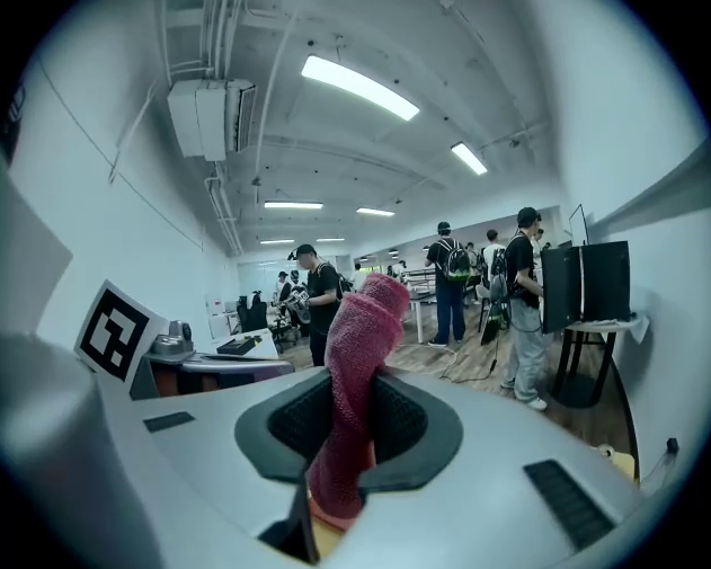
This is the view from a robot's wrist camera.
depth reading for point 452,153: 259 cm
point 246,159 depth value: 231 cm
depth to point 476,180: 335 cm
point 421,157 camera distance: 281 cm
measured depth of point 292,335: 384 cm
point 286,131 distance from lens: 187 cm
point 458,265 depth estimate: 208 cm
